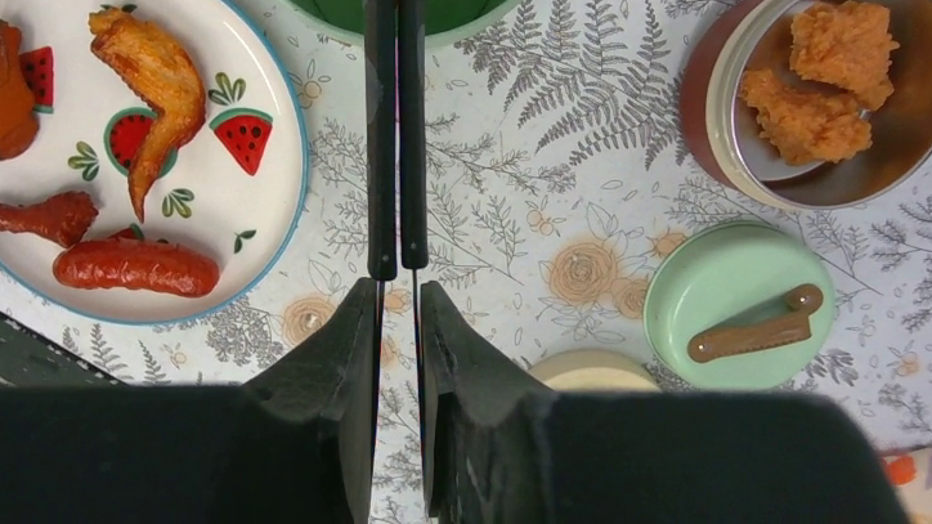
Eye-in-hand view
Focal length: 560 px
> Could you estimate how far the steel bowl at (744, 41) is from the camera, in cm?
26 centimetres.
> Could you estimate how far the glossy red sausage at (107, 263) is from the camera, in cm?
31 centimetres.
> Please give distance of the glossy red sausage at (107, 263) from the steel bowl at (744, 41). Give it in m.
0.34 metres.
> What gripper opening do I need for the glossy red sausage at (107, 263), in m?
0.03 metres.
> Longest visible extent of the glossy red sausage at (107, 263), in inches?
4 inches.
